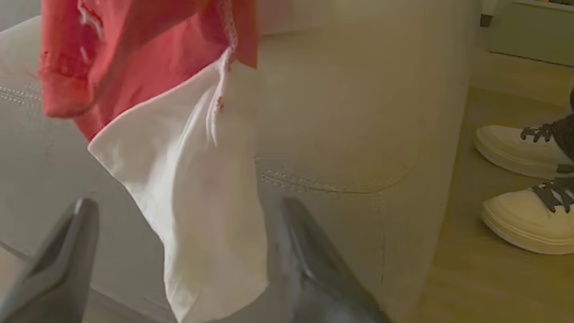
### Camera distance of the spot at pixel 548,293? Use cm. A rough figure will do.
The depth is 78 centimeters.

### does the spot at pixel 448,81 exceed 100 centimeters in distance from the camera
no

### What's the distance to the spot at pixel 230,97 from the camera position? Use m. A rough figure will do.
Roughly 0.17 meters.

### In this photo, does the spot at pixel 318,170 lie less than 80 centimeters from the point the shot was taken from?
yes

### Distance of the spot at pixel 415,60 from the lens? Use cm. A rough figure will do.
52 centimeters, roughly.

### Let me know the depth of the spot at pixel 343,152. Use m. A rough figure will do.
Approximately 0.38 meters.

